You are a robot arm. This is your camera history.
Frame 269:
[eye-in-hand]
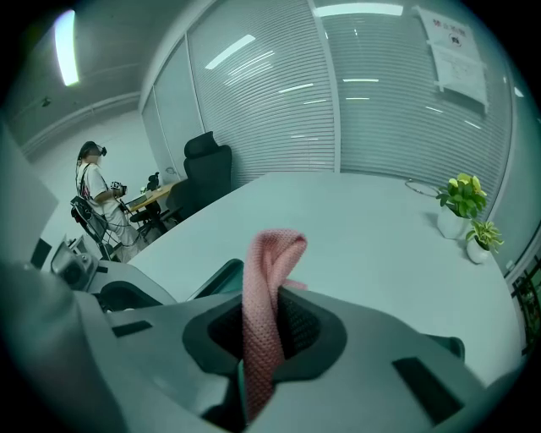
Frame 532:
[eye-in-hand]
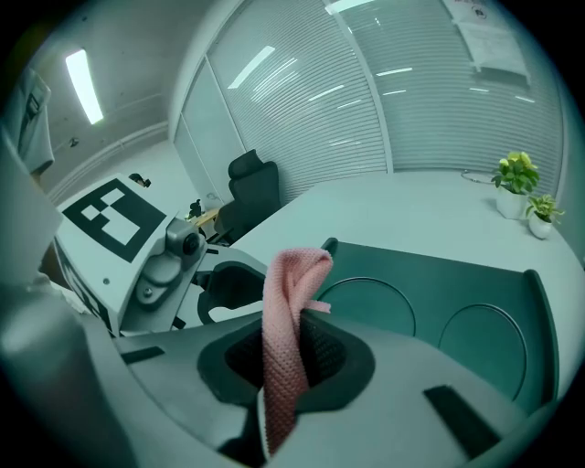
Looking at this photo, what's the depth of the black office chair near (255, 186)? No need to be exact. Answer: Around 105 cm.
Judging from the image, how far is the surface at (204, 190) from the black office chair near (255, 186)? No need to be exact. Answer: Around 175 cm.
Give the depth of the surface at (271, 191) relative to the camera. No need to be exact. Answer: Around 103 cm.
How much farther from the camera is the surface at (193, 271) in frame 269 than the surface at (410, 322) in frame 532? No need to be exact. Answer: 15 cm.
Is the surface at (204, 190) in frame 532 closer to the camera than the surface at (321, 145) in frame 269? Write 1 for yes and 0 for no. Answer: 0
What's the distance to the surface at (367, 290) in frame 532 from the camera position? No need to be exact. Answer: Around 11 cm.
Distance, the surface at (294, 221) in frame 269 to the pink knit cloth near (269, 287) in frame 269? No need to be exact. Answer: Around 23 cm.
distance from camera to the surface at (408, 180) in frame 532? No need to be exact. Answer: Around 43 cm.
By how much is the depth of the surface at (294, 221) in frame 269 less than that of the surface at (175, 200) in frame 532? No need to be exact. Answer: 185 cm.
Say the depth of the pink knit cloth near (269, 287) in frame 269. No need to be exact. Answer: Around 9 cm.
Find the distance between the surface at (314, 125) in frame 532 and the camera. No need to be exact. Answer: Around 66 cm.
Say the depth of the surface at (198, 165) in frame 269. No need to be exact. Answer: Around 94 cm.
